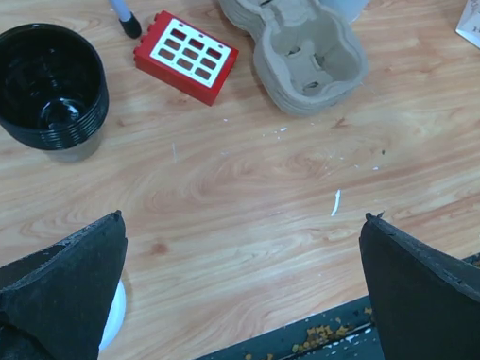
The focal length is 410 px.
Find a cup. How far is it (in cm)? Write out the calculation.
Location: (40, 75)
Edge pixels: (19, 141), (73, 32)
Size in the image = √((73 − 19)² + (141 − 32)²) = 122 px
Physical size ≈ 9.7 cm
Distance = focal length × physical size / size in the image = 410 × 9.7 / 122 = 32.6 cm
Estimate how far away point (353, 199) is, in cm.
48.7
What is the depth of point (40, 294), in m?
0.086
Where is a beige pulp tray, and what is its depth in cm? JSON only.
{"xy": [310, 58], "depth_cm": 47.0}
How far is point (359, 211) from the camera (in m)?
0.485
